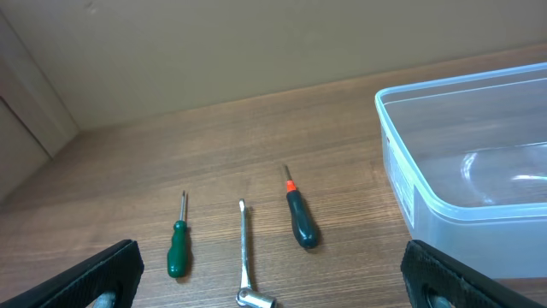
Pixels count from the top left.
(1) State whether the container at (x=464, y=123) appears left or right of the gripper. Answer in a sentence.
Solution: Aligning the TCP with the container at (x=464, y=123) requires a shift to the right.
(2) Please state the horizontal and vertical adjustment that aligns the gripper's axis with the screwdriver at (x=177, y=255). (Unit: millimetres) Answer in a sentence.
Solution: To center the screwdriver at (x=177, y=255) on the tool axis, the gripper moves 100 mm left and 149 mm down.
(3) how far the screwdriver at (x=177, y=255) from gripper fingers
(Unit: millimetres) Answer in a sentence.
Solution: Measured at the fingertips, my distance to the screwdriver at (x=177, y=255) is 229 mm.
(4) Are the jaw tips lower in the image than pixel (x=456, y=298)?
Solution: No.
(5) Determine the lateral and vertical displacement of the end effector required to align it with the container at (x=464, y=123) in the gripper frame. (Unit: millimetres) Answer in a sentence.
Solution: To line the gripper up with the container at (x=464, y=123) in its own frame, it should move 217 mm right and 34 mm down.
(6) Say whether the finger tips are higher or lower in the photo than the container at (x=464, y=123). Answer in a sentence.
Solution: In the photo, the finger tips appear lower than the container at (x=464, y=123).
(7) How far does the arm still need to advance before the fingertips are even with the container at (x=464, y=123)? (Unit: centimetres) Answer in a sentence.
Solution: For the fingertips to be even with the container at (x=464, y=123), the arm must advance 23 cm.
